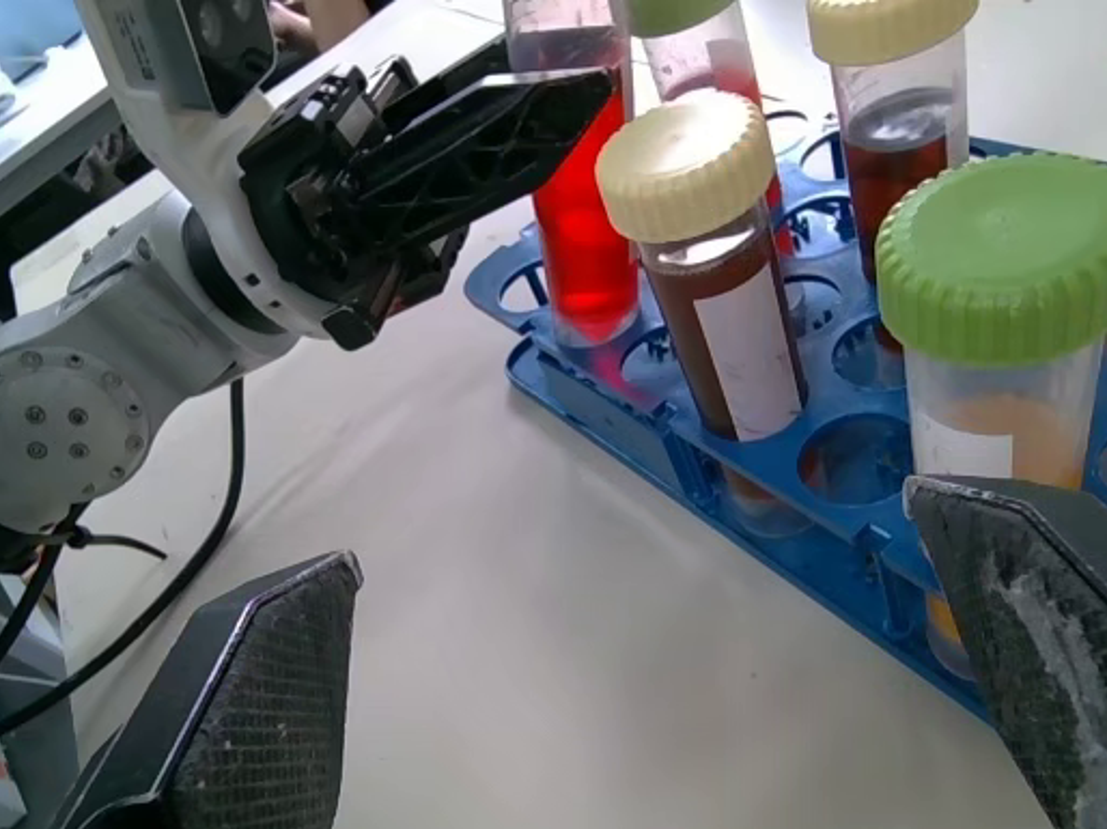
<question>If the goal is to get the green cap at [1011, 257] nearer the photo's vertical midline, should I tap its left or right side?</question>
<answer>right</answer>
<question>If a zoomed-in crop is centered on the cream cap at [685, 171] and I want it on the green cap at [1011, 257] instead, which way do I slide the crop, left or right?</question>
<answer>right</answer>
